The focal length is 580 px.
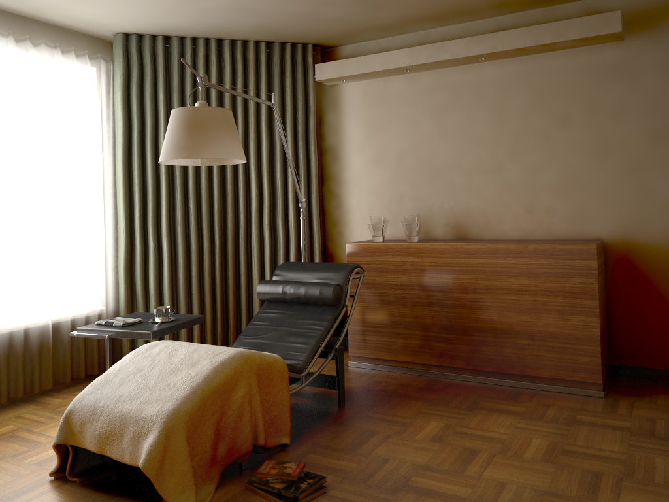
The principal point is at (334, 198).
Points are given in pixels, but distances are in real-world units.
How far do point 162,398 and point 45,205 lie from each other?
200 cm

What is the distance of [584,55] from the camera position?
381cm

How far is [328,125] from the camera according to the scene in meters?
4.78

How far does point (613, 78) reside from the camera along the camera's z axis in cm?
372

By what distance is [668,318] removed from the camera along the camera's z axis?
11.7 ft

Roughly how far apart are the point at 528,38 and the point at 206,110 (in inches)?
85.8

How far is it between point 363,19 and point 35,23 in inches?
87.2

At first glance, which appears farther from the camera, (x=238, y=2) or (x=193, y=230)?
(x=193, y=230)

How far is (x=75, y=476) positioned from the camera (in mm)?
2501

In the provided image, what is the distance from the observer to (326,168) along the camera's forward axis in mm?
4790

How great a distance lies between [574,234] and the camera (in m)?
3.84

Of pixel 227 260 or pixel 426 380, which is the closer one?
pixel 426 380

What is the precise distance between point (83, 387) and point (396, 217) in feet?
8.25

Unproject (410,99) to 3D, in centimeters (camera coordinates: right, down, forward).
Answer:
(58, -77, 442)

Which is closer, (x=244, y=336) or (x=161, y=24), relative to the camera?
(x=244, y=336)

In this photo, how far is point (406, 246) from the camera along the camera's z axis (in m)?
3.96

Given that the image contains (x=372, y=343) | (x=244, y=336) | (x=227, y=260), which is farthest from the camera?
(x=227, y=260)

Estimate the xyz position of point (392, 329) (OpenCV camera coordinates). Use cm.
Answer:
(40, 90, 401)

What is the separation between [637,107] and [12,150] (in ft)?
12.9

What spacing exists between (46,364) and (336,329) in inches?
84.0

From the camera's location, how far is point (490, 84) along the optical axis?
4114mm

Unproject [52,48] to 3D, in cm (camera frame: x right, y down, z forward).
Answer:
(-188, -100, 385)

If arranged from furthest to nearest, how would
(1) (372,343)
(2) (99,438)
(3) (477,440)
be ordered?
1. (1) (372,343)
2. (3) (477,440)
3. (2) (99,438)
